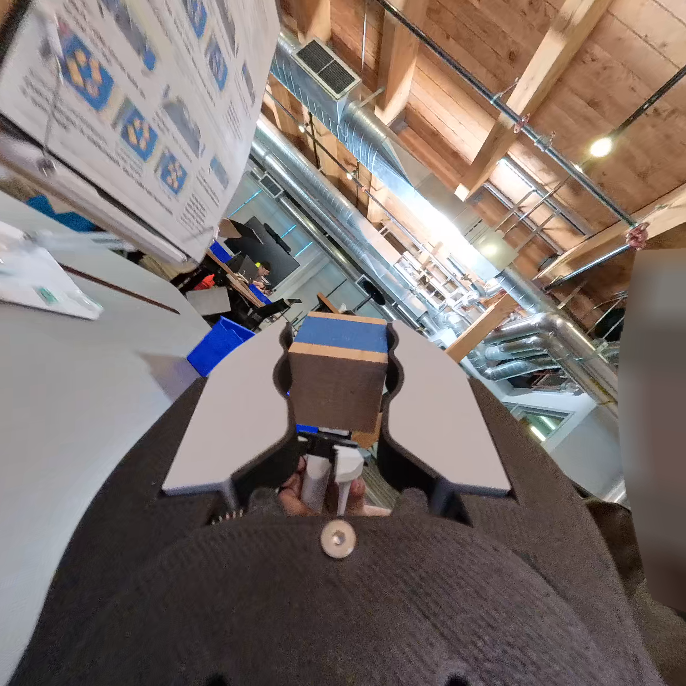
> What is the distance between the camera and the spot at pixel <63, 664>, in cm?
3.9 centimetres
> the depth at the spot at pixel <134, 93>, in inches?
10.1 inches
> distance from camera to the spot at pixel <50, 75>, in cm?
19.9 centimetres
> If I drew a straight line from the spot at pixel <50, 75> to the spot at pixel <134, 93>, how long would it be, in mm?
72 millimetres
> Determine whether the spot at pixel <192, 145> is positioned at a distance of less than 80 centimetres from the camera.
yes
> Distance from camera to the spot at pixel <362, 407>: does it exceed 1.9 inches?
yes
